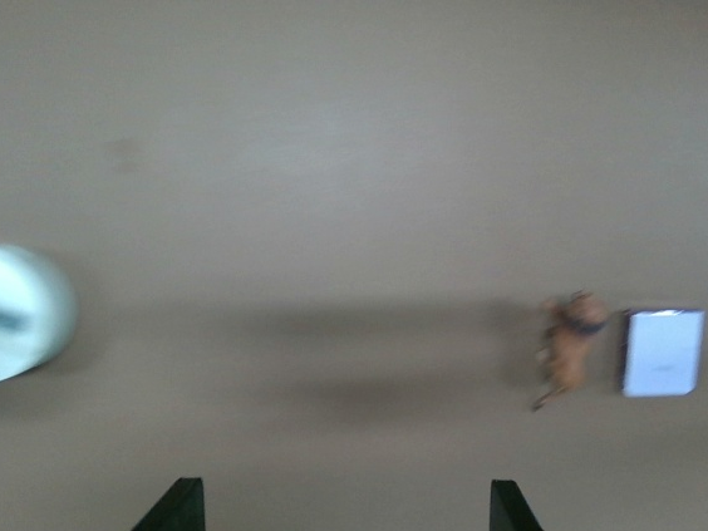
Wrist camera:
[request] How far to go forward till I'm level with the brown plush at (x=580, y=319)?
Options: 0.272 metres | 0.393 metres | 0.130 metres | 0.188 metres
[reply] 0.272 metres
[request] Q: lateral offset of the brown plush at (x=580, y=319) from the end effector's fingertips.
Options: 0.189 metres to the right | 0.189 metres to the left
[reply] 0.189 metres to the right
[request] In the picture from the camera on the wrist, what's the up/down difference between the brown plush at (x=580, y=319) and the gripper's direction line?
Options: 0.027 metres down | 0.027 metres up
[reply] 0.027 metres up
